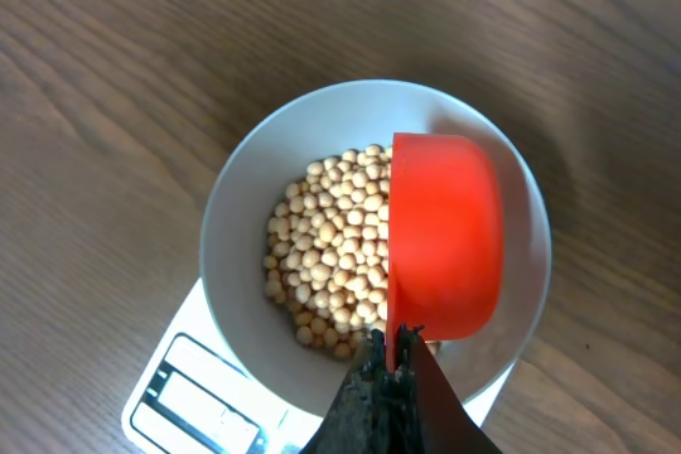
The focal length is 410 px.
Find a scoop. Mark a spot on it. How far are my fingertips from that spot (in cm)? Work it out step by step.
Where the fingertips would meet: at (379, 375), depth ≈ 9.5 cm
Scoop: at (444, 244), depth ≈ 9.5 cm
Ahead = object depth - fingertip depth = 9.5 - 9.5 = 0.0 cm
Right of the fingertips ≈ 1.5 cm
Down from the fingertips ≈ -3.0 cm
Straight-line distance = √(ahead² + right² + down²) = √(0.0² + 1.5² + (-3.0)²) = 3.4 cm
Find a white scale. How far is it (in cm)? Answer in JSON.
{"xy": [201, 409], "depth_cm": 19.8}
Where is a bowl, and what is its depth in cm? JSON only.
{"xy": [343, 117], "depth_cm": 16.3}
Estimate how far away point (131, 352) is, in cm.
22.2
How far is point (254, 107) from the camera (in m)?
0.24
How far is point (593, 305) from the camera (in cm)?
21.1
